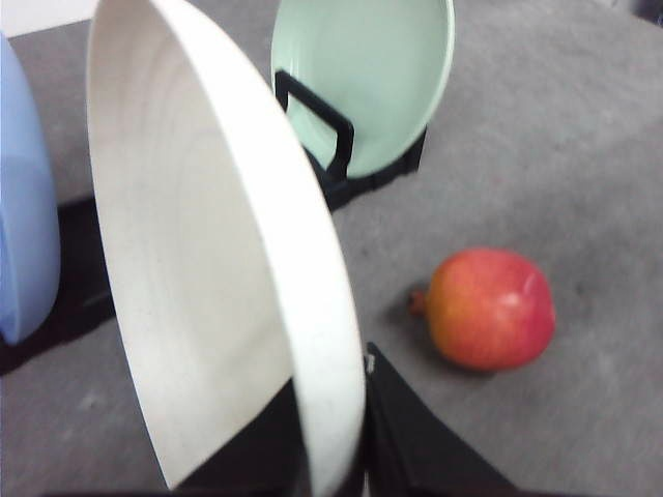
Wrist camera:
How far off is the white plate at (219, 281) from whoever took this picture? approx. 18.9 cm
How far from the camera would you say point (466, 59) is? approx. 59.7 cm
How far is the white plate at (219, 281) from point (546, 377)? approx. 23.7 cm
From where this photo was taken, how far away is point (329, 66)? approx. 44.4 cm
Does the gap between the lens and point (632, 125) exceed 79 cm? no
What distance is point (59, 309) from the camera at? approx. 30.6 cm
